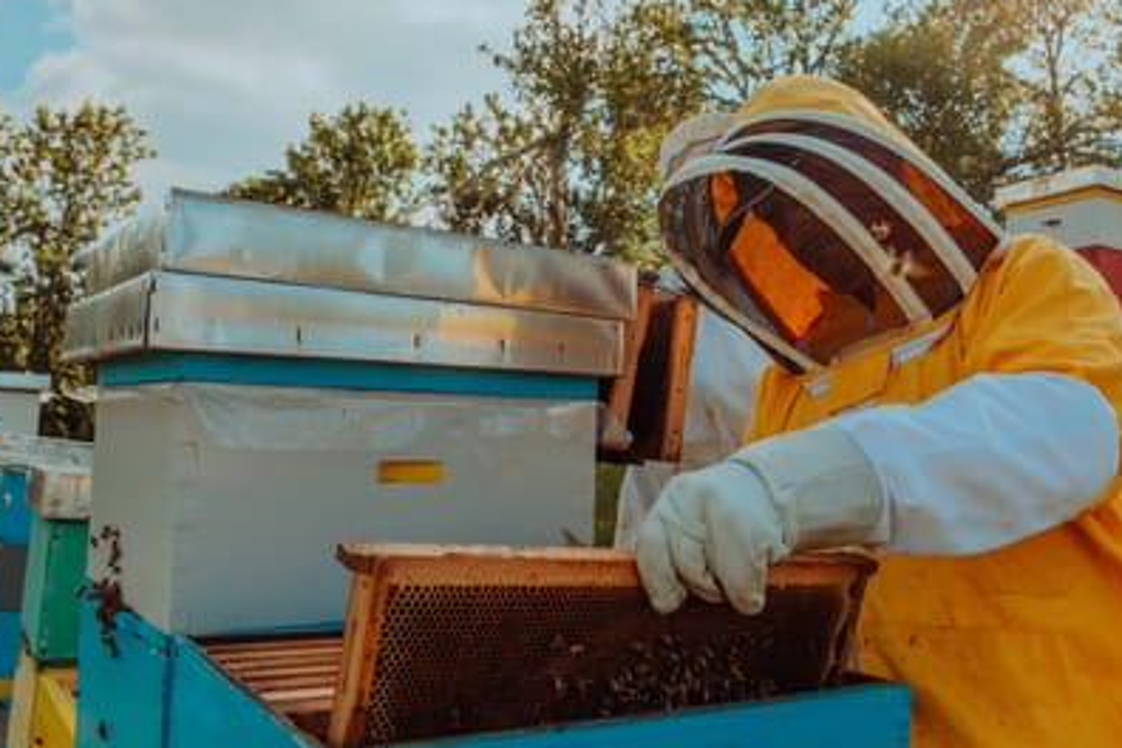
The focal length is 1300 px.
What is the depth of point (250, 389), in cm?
137.8
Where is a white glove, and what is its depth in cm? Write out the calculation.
Position in the image: (757, 517)
Endpoints: (638, 570), (871, 466)
Span in pixels = √((871 − 638)² + (570 − 466)²) = 255 px
True span ≈ 21.1 cm
Depth = focal length × true span / span in pixels = 1300 × 21.1 / 255 = 107.6 cm
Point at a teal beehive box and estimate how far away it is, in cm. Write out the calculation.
Position in the image: (55, 559)
Endpoints: (49, 661), (63, 460)
Span in pixels = √((63 − 49)² + (661 − 460)²) = 201 px
True span ≈ 33.2 cm
Depth = focal length × true span / span in pixels = 1300 × 33.2 / 201 = 214.7 cm
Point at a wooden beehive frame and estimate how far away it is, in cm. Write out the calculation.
Position in the image: (531, 573)
Endpoints: (349, 613), (871, 568)
Span in pixels = √((871 − 349)² + (613 − 568)²) = 524 px
True span ≈ 38.4 cm
Depth = focal length × true span / span in pixels = 1300 × 38.4 / 524 = 95.3 cm
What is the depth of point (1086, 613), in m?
1.304
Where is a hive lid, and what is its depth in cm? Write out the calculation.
Position in the image: (335, 324)
Endpoints: (69, 313), (619, 341)
Span in pixels = √((619 − 69)² + (341 − 313)²) = 551 px
True span ≈ 59.5 cm
Depth = focal length × true span / span in pixels = 1300 × 59.5 / 551 = 140.4 cm
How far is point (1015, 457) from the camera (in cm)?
114.8
